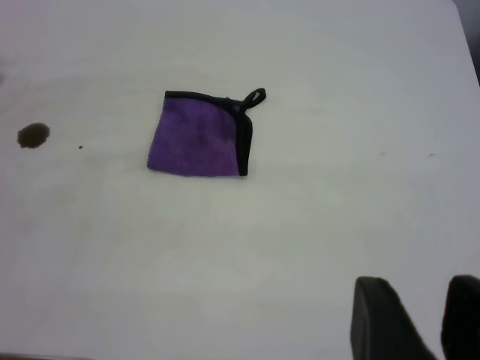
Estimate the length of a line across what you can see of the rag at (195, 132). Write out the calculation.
Physical span ≈ 11.8 cm
Edge pixels: (155, 132), (252, 132)
Span in pixels = 252 - 155 = 97 px
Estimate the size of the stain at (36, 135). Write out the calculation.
Physical span ≈ 3.9 cm
Edge pixels: (17, 135), (49, 135)
Span in pixels = 49 - 17 = 32 px
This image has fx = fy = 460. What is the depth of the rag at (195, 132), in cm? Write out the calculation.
Depth = focal length * physical span / span in pixels = 460 * 11.8 / 97 = 56.0 cm
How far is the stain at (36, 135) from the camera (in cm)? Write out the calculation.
Depth = focal length * physical span / span in pixels = 460 * 3.9 / 32 = 56.1 cm
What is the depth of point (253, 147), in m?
0.562
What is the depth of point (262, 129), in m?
0.576
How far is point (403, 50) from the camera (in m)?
0.650
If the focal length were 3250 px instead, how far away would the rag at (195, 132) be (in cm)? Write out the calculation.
Depth = focal length * physical span / span in pixels = 3250 * 11.8 / 97 = 395.4 cm
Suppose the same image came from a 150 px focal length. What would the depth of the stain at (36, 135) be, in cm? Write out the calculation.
Depth = focal length * physical span / span in pixels = 150 * 3.9 / 32 = 18.3 cm
